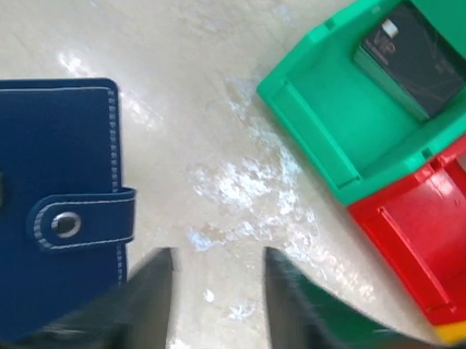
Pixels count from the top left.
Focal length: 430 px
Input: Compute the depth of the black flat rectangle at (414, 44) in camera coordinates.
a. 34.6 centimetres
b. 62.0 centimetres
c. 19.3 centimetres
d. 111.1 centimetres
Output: a.
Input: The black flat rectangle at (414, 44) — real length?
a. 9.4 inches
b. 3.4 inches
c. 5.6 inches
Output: b.
